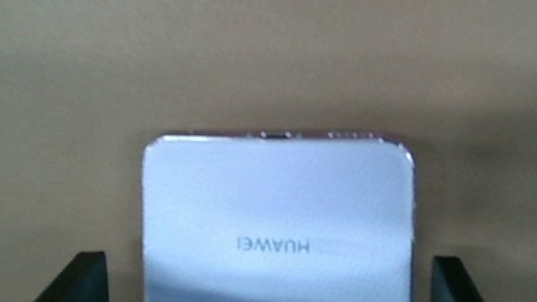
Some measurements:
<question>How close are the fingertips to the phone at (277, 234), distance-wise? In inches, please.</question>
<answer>approximately 0.9 inches</answer>
